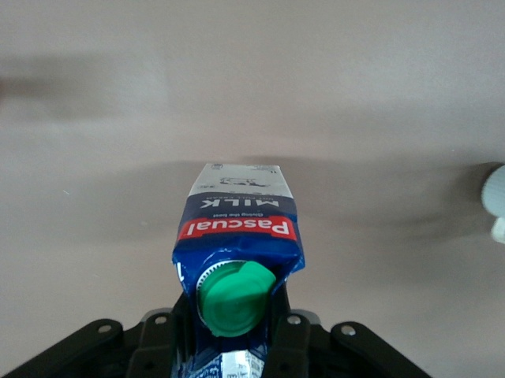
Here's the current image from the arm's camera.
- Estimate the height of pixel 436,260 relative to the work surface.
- 0.0 cm
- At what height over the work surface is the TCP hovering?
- 25.6 cm
